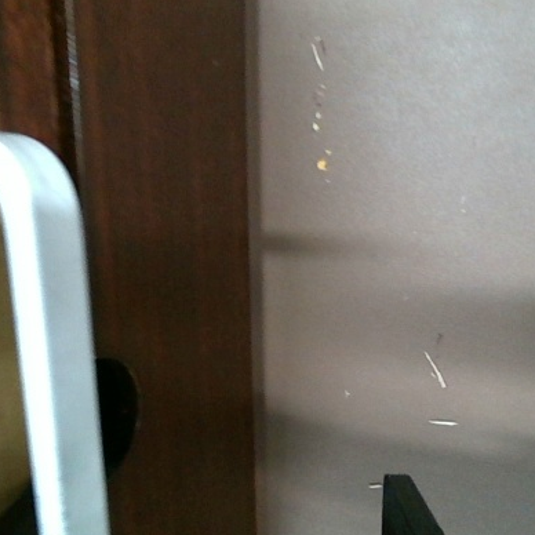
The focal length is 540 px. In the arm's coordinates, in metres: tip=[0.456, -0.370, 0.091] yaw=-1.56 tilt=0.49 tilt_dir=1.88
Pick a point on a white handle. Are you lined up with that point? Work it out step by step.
White handle: at (31, 182)
Where the gripper would land: (336, 371)
Error right in the image ≈ -0.012 m
Error up in the image ≈ 0.094 m
Image right, in the arm's axes = (cos(yaw), sin(yaw)) = (cos(-1.56), sin(-1.56)) = (0.011, -1.000)
Image up, in the arm's axes = (-sin(yaw), cos(yaw)) = (1.000, 0.011)
Move = error right × image right + error up × image up = -0.012 × (0.011, -1.000) + 0.094 × (1.000, 0.011) = (0.094, 0.013) m
New position = tip + move = (0.456, -0.370) + (0.094, 0.013) = (0.550, -0.357) m
Distance to move = √(0.094² + 0.013²) = 0.095 m
Lined up (within 0.02 m)? 0.095 ≥ 0.02, so no
